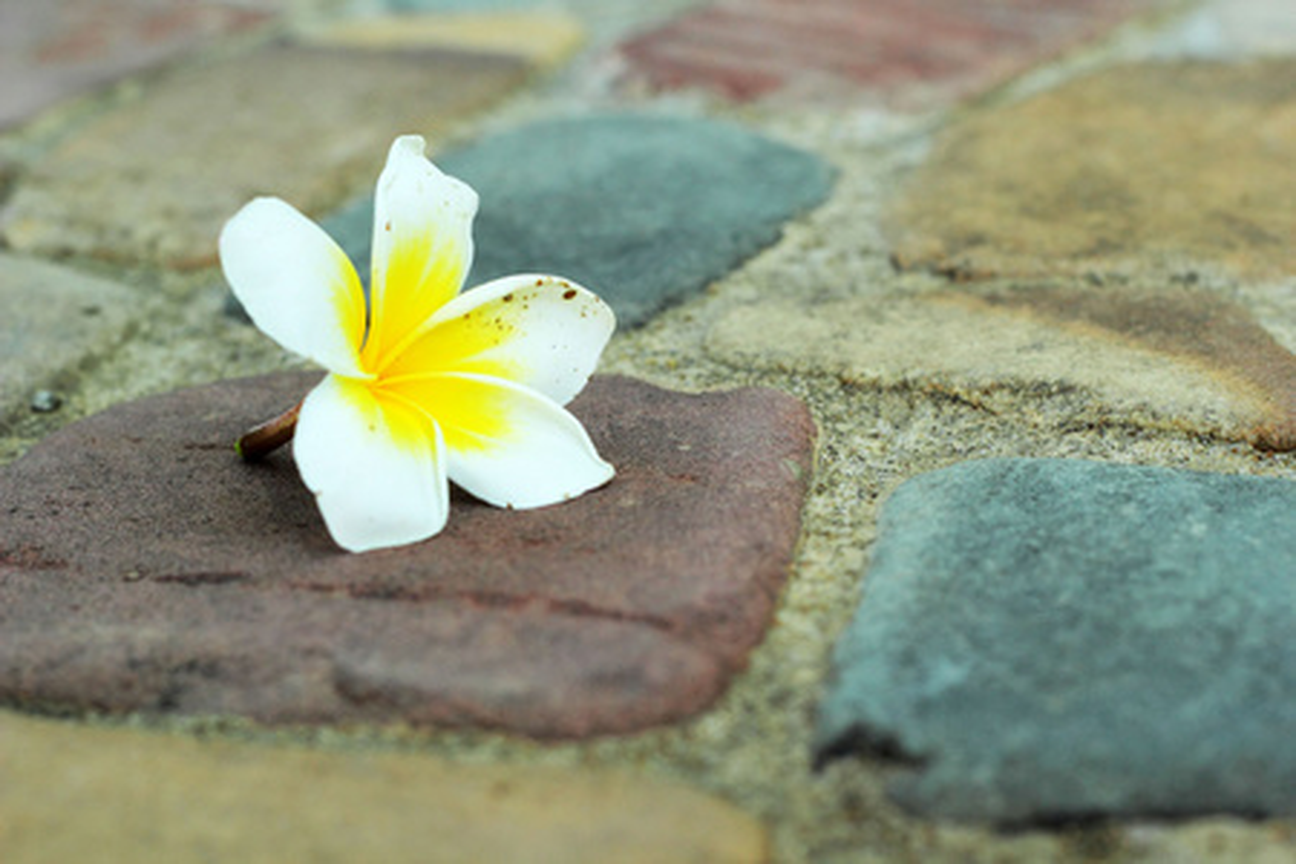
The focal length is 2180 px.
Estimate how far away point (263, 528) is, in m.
0.348
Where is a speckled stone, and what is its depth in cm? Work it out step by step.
Pixel: (620, 203)
Endpoints: (326, 226), (828, 191)
Apparent size = sqrt((828 - 326)^2 + (226 - 191)^2) = 503 px
Actual size: about 10.6 cm
Distance = focal length * actual size / apparent size = 2180 * 10.6 / 503 = 45.9 cm
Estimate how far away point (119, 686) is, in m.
0.318
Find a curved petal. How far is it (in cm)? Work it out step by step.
Pixel: (416, 246)
Endpoints: (378, 367), (421, 139)
Apparent size = sqrt((421 - 378)^2 + (367 - 139)^2) = 232 px
Actual size: about 3.7 cm
Distance = focal length * actual size / apparent size = 2180 * 3.7 / 232 = 34.8 cm
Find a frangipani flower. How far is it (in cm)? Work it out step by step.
Pixel: (421, 361)
Endpoints: (277, 200), (548, 502)
Apparent size = sqrt((548 - 277)^2 + (502 - 200)^2) = 406 px
Actual size: about 6.4 cm
Distance = focal length * actual size / apparent size = 2180 * 6.4 / 406 = 34.4 cm
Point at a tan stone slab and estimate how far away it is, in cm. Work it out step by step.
Pixel: (465, 33)
Endpoints: (312, 36), (583, 36)
Apparent size = 583 - 312 = 271 px
Actual size: about 7.4 cm
Distance = focal length * actual size / apparent size = 2180 * 7.4 / 271 = 59.5 cm
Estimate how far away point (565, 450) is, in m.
0.346
